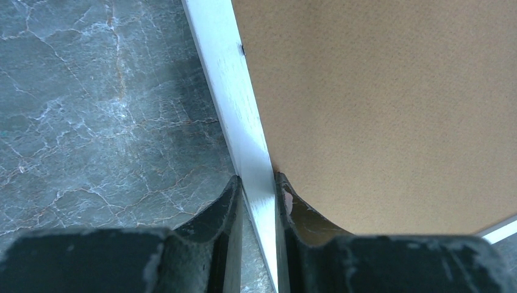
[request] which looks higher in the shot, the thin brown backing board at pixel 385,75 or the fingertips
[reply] The thin brown backing board at pixel 385,75
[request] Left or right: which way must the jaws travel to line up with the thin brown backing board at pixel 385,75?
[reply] Right
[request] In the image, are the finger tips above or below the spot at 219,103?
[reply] Below
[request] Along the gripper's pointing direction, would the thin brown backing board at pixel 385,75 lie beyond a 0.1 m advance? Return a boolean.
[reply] False
